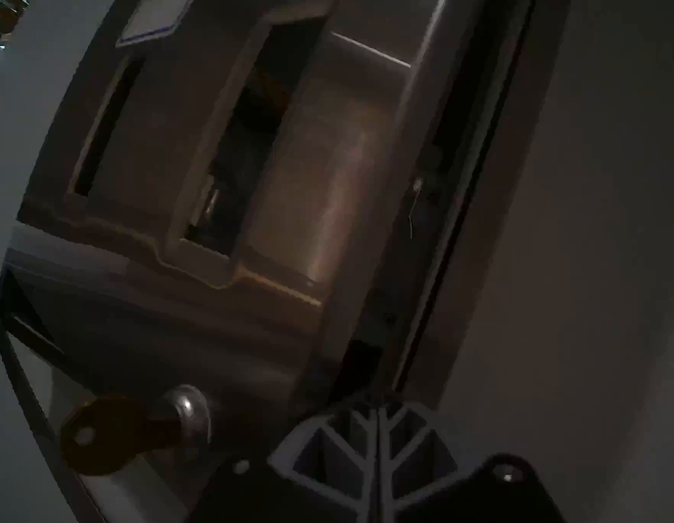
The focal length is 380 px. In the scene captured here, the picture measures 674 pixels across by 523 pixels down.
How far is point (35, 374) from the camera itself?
1.004ft

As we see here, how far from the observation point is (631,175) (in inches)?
8.32

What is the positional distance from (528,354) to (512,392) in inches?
1.00

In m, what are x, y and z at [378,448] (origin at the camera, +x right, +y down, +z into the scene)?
(0.010, 0.046, 0.088)

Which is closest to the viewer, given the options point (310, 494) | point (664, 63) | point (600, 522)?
point (310, 494)

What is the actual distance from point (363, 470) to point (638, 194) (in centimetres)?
24.5

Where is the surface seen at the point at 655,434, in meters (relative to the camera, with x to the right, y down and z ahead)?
(0.193, 0.104, 0.183)

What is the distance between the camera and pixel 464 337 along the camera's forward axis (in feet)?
0.720

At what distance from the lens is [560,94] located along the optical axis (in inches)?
9.09

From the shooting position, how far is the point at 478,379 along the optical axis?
0.711 feet

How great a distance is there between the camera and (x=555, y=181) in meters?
0.223

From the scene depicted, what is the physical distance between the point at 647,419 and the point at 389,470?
213 millimetres

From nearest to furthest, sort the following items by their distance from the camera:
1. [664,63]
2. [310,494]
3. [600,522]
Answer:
1. [310,494]
2. [600,522]
3. [664,63]

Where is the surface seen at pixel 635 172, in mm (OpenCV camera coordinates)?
(190, -60, 211)

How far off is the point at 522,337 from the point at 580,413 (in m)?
0.059

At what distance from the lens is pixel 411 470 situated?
0.268ft

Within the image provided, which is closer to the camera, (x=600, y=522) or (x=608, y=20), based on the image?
(x=600, y=522)

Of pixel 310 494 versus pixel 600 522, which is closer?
pixel 310 494

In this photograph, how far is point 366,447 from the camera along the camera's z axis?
8.8 cm

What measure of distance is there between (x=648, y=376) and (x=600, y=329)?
0.142 ft

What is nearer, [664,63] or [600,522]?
[600,522]

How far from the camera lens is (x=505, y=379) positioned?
21.3 centimetres

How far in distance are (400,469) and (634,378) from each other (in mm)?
202
